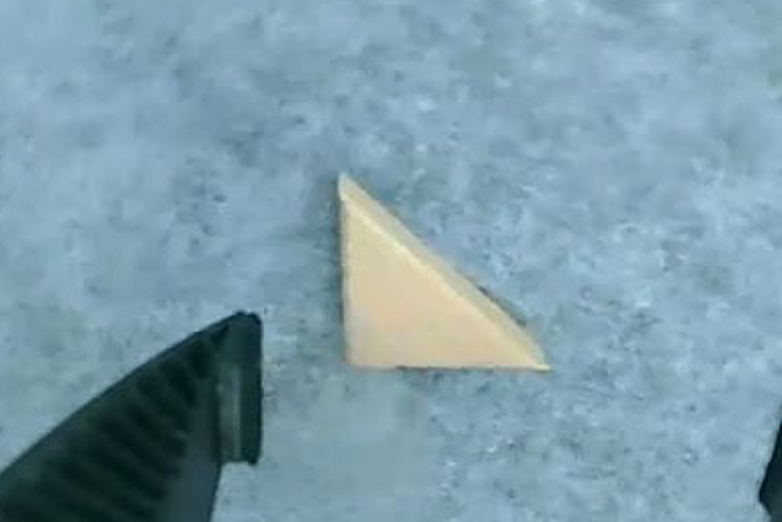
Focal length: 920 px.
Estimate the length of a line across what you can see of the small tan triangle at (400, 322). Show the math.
Actual size ≈ 2.5 cm
Opposite edges: (362, 367), (449, 266)
Size in the image = √((449 − 362)² + (367 − 266)²) = 133 px
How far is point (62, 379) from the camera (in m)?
0.178
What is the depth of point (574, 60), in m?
0.144
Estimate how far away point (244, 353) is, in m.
0.117
